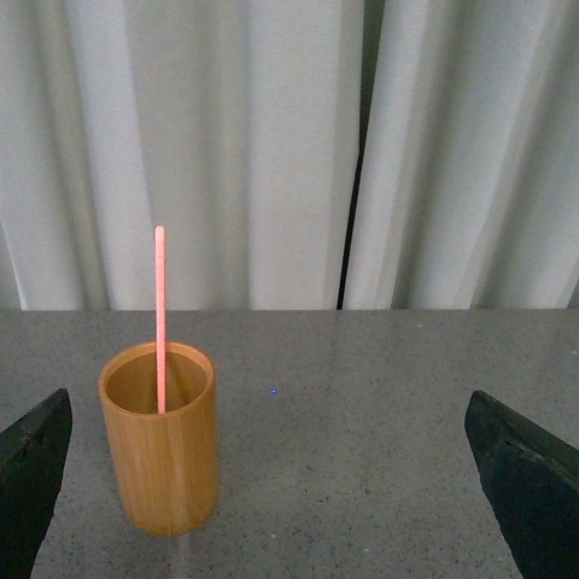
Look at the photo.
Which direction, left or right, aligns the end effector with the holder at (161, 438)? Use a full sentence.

Relative to the gripper, the holder at (161, 438) is on the left.

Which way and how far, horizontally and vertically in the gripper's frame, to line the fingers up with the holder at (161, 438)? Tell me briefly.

The gripper should go 1.8 in left and 6.5 in down.

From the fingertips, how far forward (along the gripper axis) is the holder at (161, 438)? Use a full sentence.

Counting only the direction the gripper points, the holder at (161, 438) is ahead of the jaw tips by 5.7 in.

